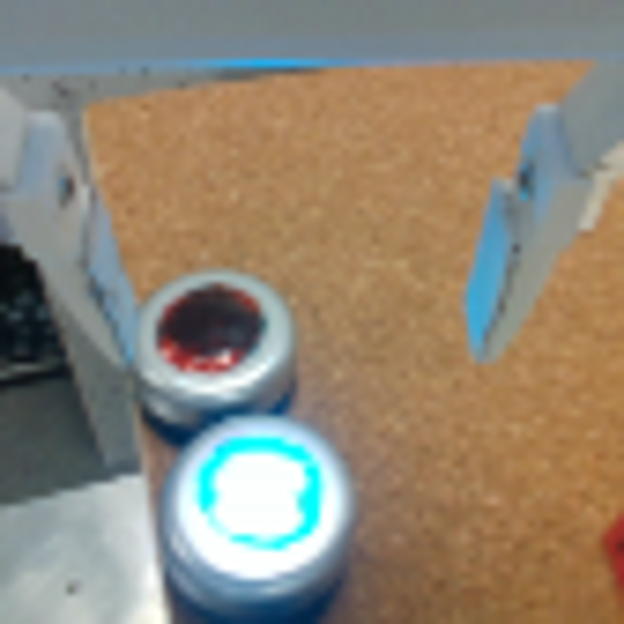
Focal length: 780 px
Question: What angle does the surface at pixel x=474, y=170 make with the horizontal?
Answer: around 0°

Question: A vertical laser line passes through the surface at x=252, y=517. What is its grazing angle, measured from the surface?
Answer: around 86°

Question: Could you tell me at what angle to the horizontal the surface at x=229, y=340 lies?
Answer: around 8°

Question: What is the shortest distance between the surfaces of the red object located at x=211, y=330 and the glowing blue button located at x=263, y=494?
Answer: around 3 centimetres

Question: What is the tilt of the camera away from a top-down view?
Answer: around 38°

